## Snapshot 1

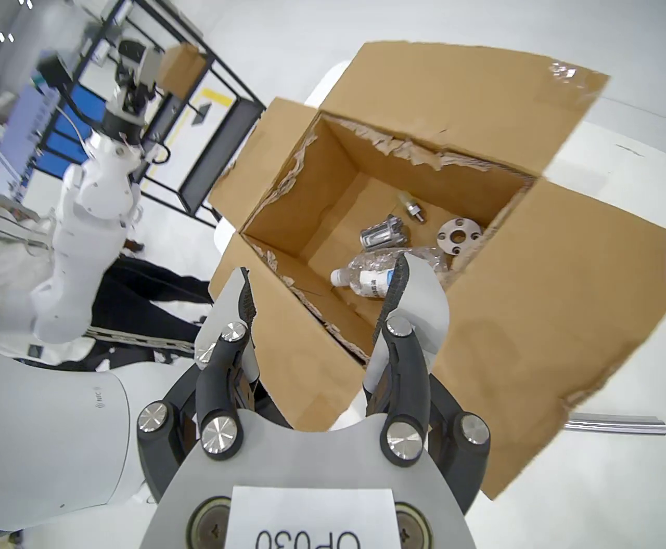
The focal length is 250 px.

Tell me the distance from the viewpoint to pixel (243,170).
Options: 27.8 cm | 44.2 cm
44.2 cm

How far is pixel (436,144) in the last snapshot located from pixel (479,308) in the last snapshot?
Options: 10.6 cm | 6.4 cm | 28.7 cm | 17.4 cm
17.4 cm

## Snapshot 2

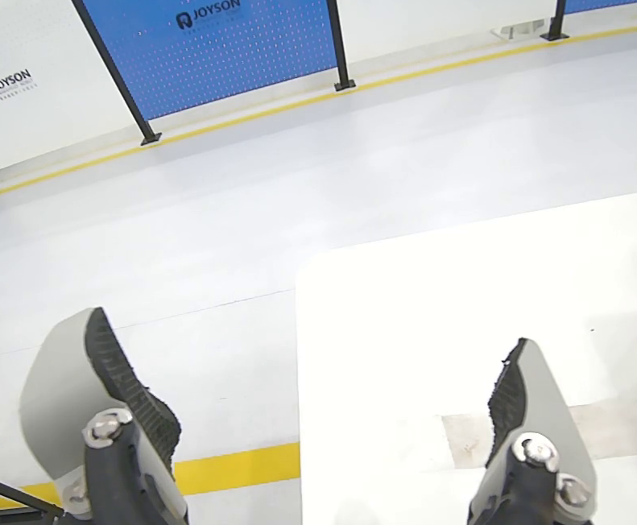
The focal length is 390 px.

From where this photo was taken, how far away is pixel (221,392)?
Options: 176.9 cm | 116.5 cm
116.5 cm

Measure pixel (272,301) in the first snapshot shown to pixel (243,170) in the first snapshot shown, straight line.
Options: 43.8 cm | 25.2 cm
25.2 cm

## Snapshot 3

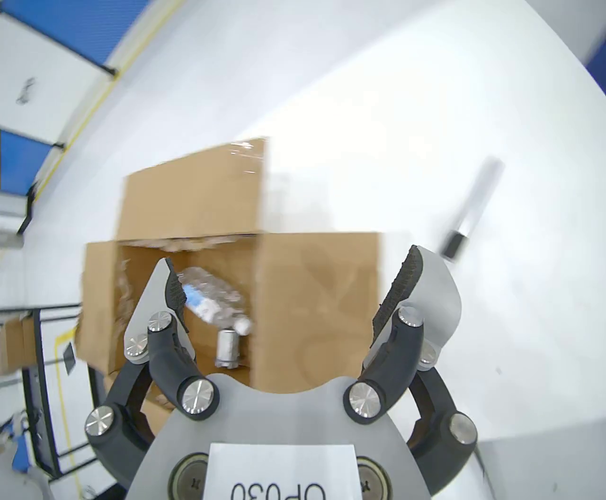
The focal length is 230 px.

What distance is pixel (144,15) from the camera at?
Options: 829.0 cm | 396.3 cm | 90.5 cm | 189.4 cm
189.4 cm

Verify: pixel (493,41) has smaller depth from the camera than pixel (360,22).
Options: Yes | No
Yes

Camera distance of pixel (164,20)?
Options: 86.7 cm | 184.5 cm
184.5 cm

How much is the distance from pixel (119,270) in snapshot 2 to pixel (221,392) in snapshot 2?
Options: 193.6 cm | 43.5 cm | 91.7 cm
91.7 cm

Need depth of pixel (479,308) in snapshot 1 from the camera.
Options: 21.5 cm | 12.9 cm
21.5 cm

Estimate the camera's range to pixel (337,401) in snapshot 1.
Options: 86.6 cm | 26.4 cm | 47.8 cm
26.4 cm

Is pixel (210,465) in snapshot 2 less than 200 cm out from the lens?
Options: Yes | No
Yes

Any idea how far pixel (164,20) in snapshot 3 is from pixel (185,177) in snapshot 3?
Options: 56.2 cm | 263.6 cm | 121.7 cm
263.6 cm

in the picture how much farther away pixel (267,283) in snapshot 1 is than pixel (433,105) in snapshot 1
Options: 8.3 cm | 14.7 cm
8.3 cm

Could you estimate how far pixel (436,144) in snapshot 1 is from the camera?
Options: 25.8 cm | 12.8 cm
25.8 cm

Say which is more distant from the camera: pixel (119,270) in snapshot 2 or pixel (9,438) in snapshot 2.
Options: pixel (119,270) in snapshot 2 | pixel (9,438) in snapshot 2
pixel (119,270) in snapshot 2

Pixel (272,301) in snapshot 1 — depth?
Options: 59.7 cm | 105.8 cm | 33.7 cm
33.7 cm

